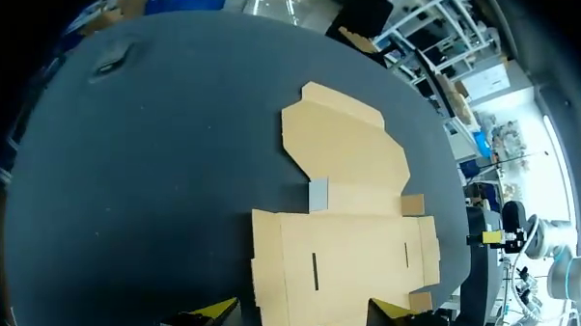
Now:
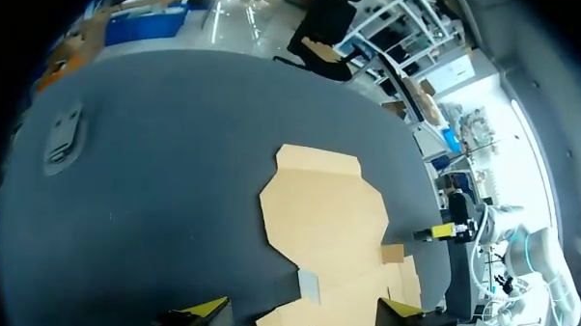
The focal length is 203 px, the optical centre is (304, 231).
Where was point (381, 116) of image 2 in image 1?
[410, 93]
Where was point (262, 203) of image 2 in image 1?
[283, 116]
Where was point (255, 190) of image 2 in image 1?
[277, 107]
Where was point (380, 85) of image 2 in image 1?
[416, 85]
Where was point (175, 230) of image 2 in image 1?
[196, 121]
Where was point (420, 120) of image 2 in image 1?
[451, 115]
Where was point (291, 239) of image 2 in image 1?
[307, 154]
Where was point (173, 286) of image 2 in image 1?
[177, 166]
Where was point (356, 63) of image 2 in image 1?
[392, 59]
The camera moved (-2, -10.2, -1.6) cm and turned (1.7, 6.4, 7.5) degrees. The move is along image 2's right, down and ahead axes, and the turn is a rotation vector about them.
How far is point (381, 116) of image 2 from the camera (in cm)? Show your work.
In image 1: (410, 93)
Lens distortion: too large to triangulate
Depth by eye ≈ 54.7 cm
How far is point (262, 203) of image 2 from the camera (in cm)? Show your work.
In image 1: (283, 116)
Lens distortion: too large to triangulate
Depth by eye ≈ 25.3 cm
